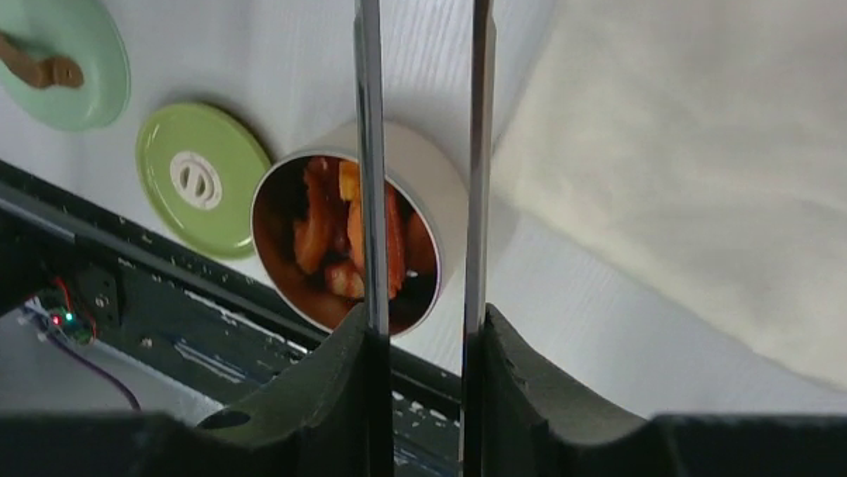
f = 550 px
**Question:** Suppose a robot drags the lid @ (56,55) a little to the right. Relative to the image, is that away from the centre or toward the centre?
a. away from the centre
b. toward the centre
**Answer:** b

**Question:** Swiping the lid toward the gripper: left or right, from the camera's view?
a. left
b. right
**Answer:** b

**Question:** Suppose someone pokes the cream cloth @ (694,132) so it slides left in the picture; does it go toward the centre or away from the centre of the frame?
a. toward the centre
b. away from the centre
**Answer:** a

